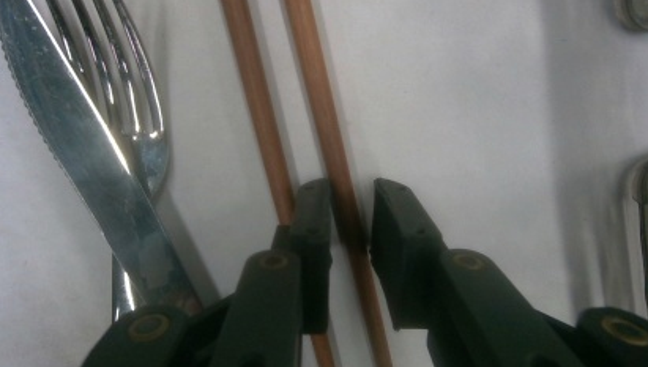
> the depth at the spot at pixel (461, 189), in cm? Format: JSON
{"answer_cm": 11.1}
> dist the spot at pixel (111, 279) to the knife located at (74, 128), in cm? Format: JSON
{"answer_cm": 4.9}
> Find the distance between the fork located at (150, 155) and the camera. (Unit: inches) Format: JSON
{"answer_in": 4.0}
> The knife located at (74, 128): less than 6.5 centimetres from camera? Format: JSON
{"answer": false}
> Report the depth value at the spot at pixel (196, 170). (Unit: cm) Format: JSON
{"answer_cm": 10.6}
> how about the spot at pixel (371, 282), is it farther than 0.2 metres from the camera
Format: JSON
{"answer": false}
